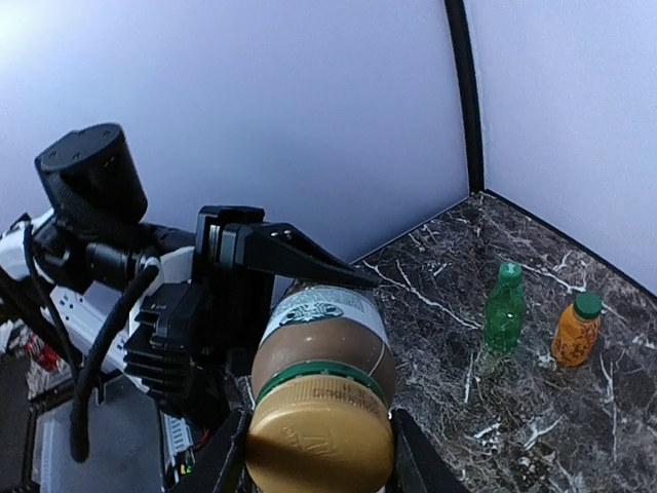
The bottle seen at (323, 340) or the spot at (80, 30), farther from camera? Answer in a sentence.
The spot at (80, 30) sits farther back.

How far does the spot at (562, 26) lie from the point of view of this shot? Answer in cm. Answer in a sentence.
The camera is 39.6 centimeters from the spot at (562, 26).

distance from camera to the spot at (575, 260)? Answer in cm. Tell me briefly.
Roughly 54.2 centimeters.

